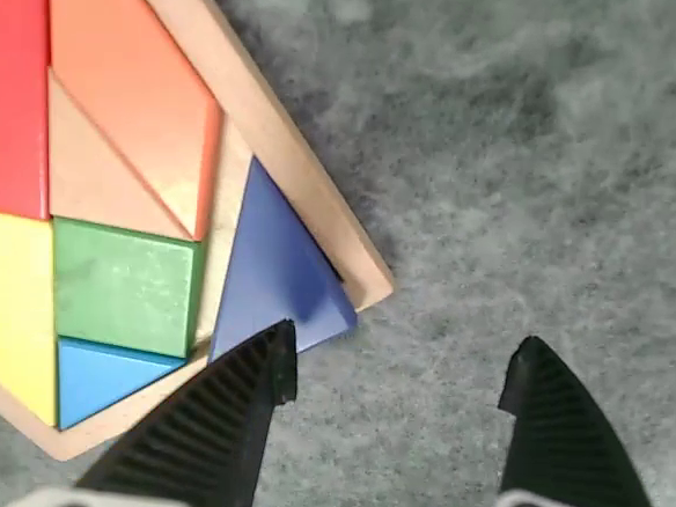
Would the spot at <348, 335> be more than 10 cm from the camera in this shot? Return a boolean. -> true
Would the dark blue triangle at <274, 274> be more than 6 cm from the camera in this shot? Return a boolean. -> true
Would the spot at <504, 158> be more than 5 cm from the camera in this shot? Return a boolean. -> true
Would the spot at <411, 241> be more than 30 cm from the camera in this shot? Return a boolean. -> false
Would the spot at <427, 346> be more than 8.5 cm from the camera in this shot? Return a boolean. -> true
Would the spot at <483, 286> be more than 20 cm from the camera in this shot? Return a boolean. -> false
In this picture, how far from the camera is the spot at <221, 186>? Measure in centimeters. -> 13.2 cm
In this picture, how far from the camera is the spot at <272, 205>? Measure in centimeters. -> 12.9 cm
